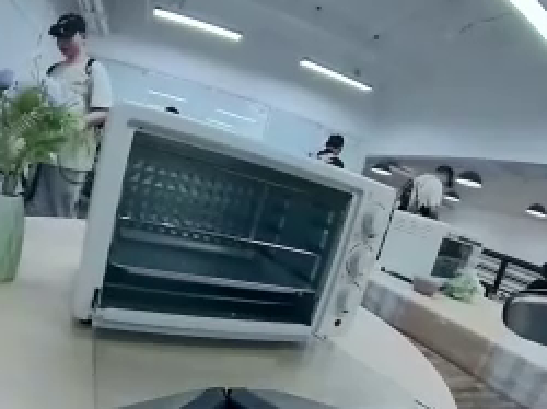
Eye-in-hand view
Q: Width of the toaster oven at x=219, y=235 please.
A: ~265 mm.
